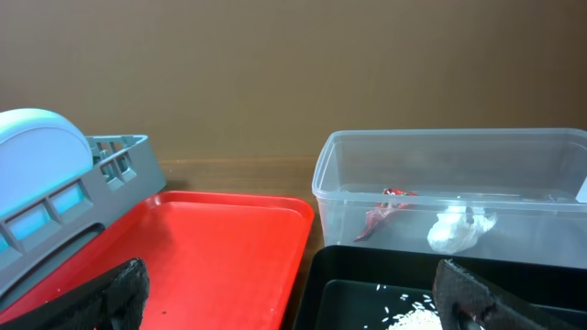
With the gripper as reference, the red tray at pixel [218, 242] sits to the left.
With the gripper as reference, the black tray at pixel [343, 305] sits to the right.
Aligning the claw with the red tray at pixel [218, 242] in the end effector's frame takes 3.9 in left and 7.5 in down.
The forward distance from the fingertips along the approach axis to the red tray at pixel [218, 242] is 9.8 in.
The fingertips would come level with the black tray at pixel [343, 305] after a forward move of 5.4 in.
